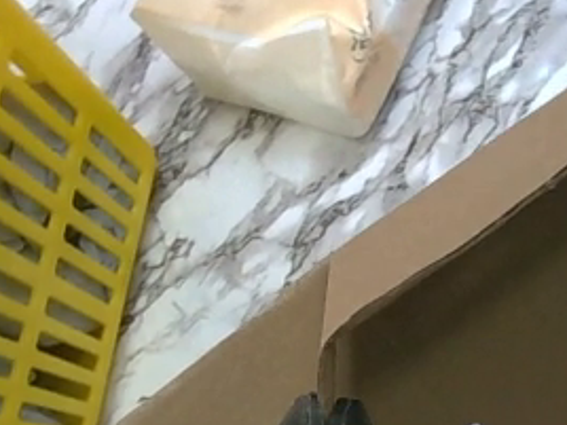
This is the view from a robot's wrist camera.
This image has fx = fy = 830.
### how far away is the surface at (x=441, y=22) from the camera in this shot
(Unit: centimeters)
37.0 centimeters

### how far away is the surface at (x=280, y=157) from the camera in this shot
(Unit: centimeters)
38.2 centimeters

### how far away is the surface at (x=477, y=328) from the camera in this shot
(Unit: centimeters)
20.5 centimeters

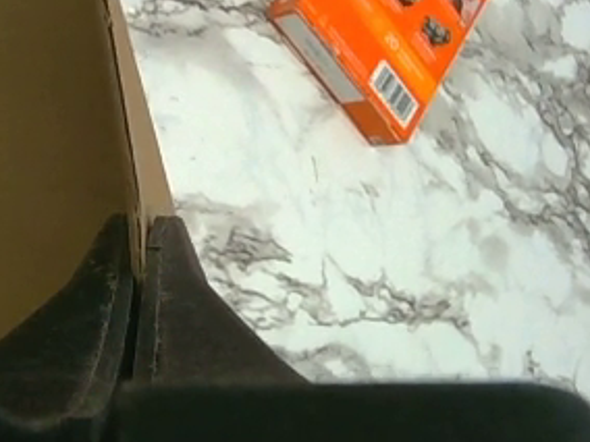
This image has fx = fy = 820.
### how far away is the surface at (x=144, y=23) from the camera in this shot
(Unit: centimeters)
35.7 centimeters

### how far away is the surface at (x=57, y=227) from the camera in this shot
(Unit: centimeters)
16.6 centimeters

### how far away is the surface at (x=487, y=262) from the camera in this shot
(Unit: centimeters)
51.7 centimeters

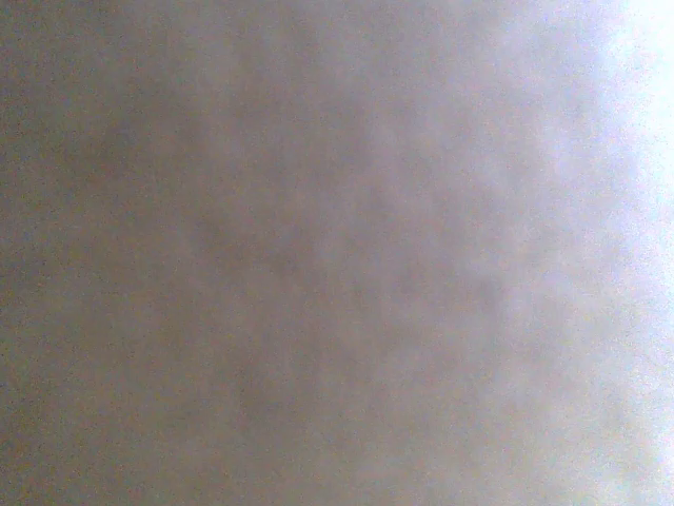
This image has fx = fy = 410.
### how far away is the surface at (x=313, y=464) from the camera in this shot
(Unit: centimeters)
2.8 centimeters

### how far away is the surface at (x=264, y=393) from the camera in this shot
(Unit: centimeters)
2.7 centimeters

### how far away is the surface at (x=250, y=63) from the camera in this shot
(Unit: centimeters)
2.4 centimeters

